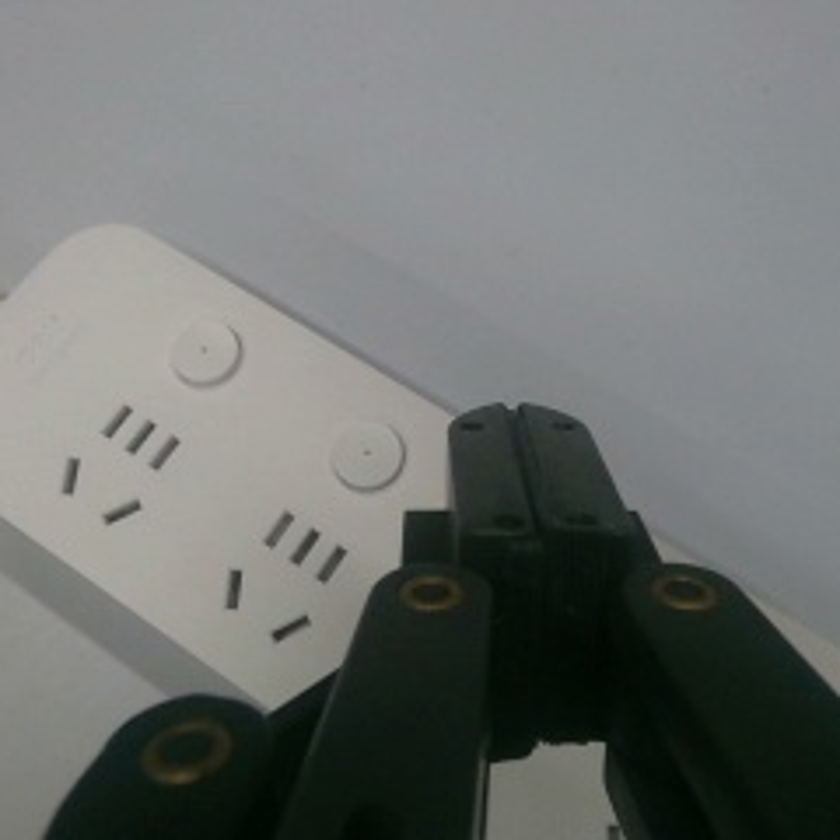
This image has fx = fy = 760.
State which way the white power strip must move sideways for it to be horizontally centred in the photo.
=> Right
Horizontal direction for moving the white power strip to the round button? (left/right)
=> Right
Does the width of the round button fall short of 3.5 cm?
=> Yes
